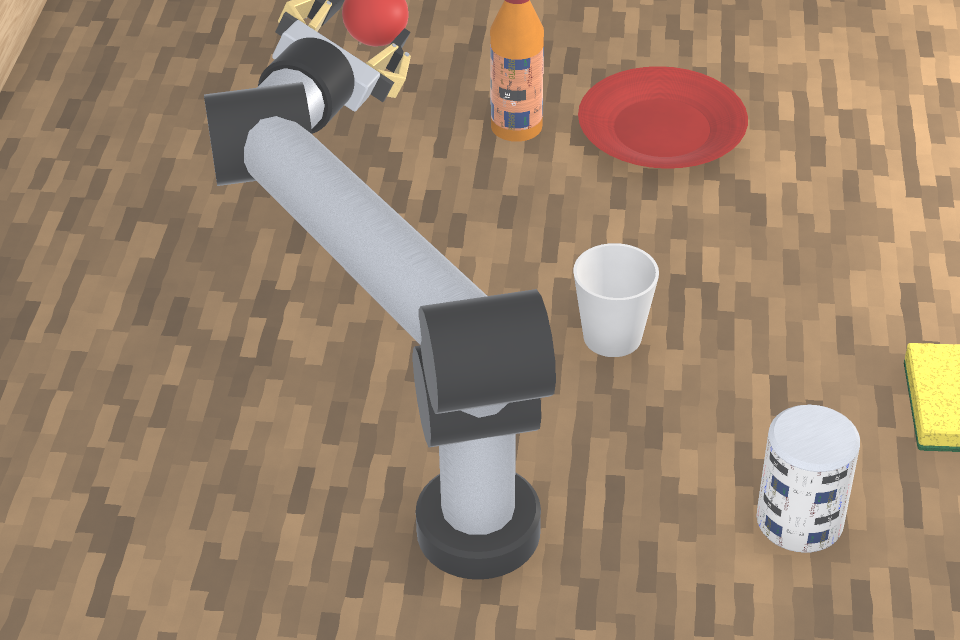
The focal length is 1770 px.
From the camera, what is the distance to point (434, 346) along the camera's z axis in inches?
49.64

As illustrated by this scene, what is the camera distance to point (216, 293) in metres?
1.737

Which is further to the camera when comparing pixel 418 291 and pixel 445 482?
pixel 445 482

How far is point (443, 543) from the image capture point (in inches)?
57.45

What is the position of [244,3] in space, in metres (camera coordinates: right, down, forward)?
(-0.280, -0.377, 2.109)

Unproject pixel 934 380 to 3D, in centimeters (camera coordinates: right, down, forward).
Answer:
(41.1, 5.5, 160.2)

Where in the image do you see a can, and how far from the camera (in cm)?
(807, 477), 142.4 cm

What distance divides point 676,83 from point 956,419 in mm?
564

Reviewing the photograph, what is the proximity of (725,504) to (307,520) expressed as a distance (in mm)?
361

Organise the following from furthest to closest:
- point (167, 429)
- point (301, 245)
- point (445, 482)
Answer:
point (301, 245), point (167, 429), point (445, 482)

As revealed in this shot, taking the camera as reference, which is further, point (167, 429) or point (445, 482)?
point (167, 429)

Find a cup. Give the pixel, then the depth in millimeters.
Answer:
(614, 279), 1676 millimeters

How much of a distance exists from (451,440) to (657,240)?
0.494 m

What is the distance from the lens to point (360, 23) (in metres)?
1.731

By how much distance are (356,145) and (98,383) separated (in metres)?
0.420

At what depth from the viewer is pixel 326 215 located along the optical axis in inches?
55.94

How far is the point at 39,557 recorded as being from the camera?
58.98 inches

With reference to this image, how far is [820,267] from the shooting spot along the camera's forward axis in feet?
5.756

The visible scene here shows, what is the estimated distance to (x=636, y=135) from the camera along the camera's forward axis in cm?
190.7
